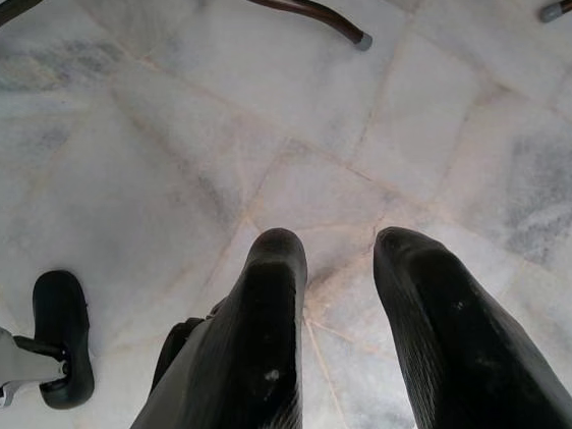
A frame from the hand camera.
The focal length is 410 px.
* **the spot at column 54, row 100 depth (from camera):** 26 inches
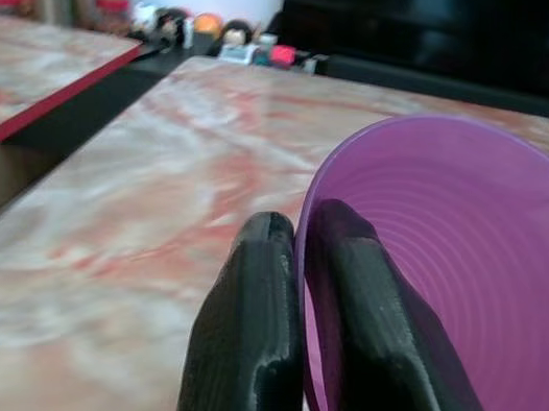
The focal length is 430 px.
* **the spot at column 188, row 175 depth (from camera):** 16 inches
